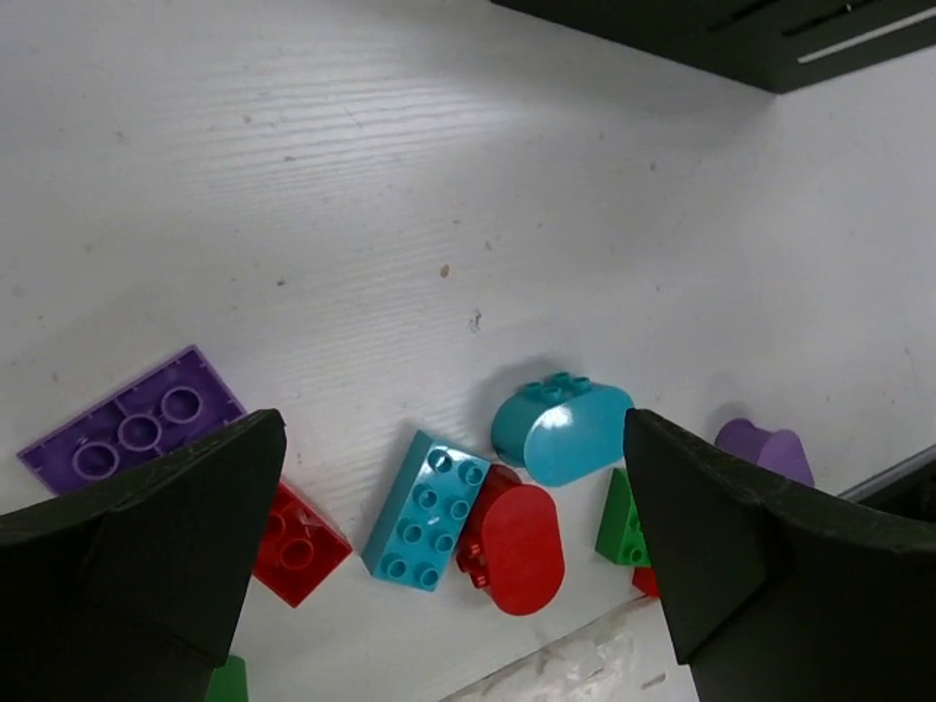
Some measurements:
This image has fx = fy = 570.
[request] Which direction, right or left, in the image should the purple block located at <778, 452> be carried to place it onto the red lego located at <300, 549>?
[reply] Left.
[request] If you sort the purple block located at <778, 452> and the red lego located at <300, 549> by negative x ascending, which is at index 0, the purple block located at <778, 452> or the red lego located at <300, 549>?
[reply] The purple block.
